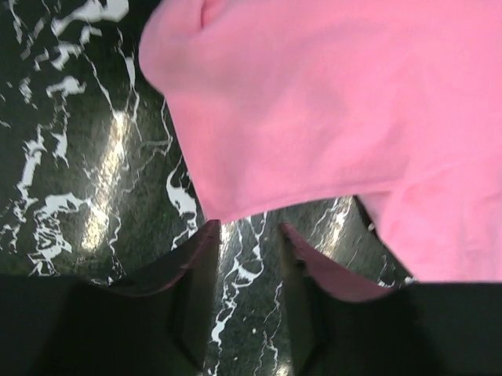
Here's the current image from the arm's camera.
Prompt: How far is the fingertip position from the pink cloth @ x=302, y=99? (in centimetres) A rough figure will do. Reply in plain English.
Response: The gap between the jaw tips and the pink cloth @ x=302, y=99 is about 10 cm.

